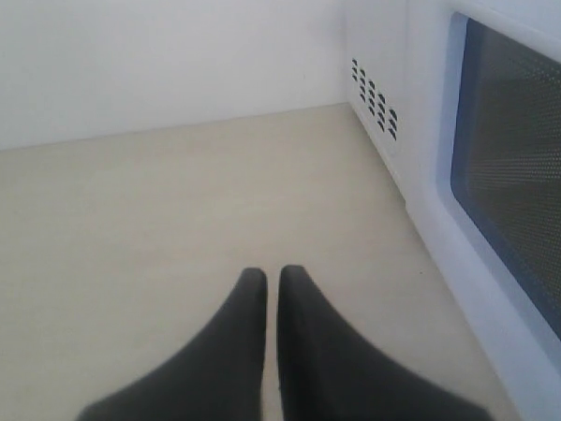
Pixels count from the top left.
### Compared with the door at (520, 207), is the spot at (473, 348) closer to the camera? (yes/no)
no

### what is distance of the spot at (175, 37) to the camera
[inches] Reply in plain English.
The z-distance from the camera to the spot at (175, 37) is 21.8 in.

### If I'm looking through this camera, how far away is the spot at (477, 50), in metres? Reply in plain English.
Measured from the camera, the spot at (477, 50) is 0.271 m away.

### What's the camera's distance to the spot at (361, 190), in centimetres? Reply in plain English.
The spot at (361, 190) has a depth from the camera of 46.1 cm.

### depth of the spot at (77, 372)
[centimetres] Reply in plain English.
The distance between the lens and the spot at (77, 372) is 32.6 cm.

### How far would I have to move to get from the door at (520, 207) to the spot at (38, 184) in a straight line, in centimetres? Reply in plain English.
The segment joining the door at (520, 207) and the spot at (38, 184) has a length of 51.4 cm.

